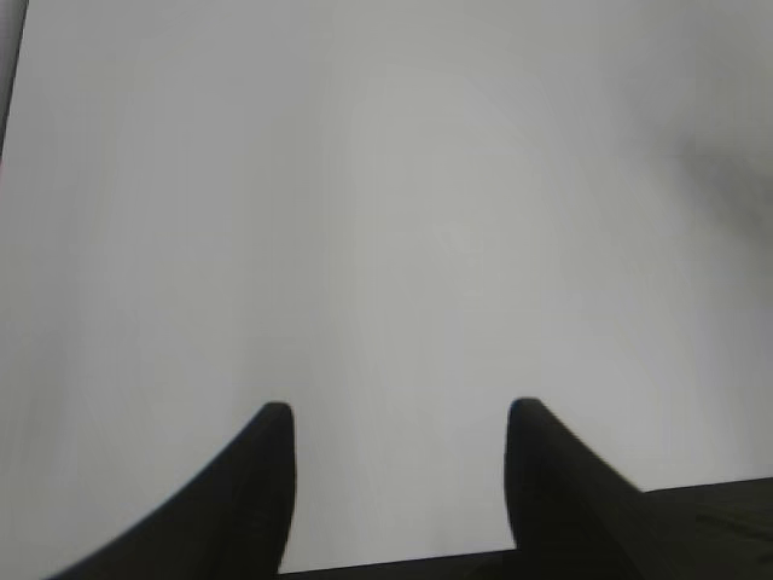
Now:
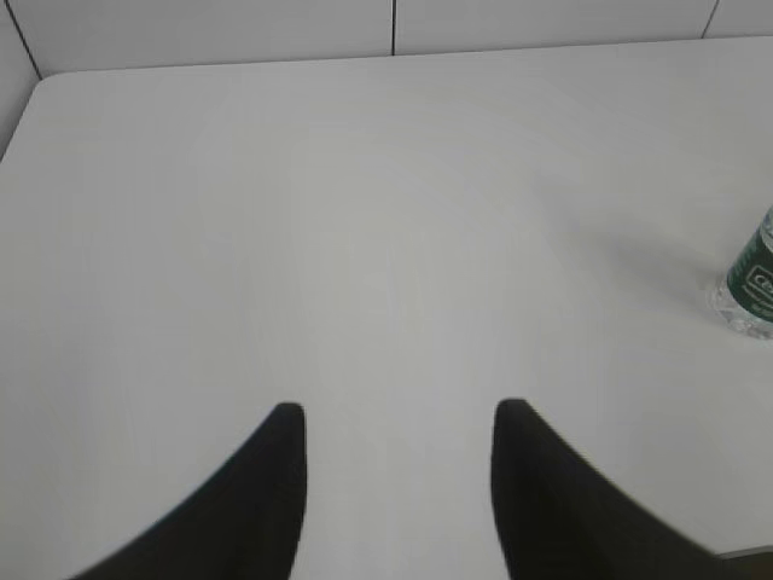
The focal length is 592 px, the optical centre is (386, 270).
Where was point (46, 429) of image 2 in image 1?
[126, 347]
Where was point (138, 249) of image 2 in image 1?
[186, 156]
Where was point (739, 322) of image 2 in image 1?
out of view
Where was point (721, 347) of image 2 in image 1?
[771, 285]
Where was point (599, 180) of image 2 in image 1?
[676, 77]
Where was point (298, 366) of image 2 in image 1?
[351, 293]
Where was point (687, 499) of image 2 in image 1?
[707, 437]
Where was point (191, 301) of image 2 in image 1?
[244, 218]
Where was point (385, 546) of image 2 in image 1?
[430, 466]
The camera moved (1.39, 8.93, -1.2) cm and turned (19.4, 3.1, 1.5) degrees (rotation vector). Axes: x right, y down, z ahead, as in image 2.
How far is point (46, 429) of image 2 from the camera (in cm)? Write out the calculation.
In image 1: (126, 347)
Lens distortion: small
With the camera's turn undone = (126, 347) rotated by (-19.4, -3.1, -1.5) degrees = (59, 584)
Parallax in y = 584 − 429 = 155 px
Pixels from centre = 584 − 270 = 314 px
Depth = (focal length × move down − pixels from centre × move ahead) ÷ parallax = (592 × 8.93 − 314 × (-1.2)) ÷ 155 = (5286.56 − (-376.8)) ÷ 155 = 5663.36 ÷ 155 = 36.5 cm
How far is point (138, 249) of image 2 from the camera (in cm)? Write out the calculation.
In image 1: (186, 156)
Lens distortion: small
With the camera's turn undone = (186, 156) rotated by (-19.4, -3.1, -1.5) degrees = (150, 364)
Parallax in y = 364 − 249 = 115 px
Pixels from centre = 364 − 270 = 94 px
Depth = (focal length × move down − pixels from centre × move ahead) ÷ parallax = (592 × 8.93 − 94 × (-1.2)) ÷ 115 = (5286.56 − (-112.8)) ÷ 115 = 5399.36 ÷ 115 = 47.0 cm
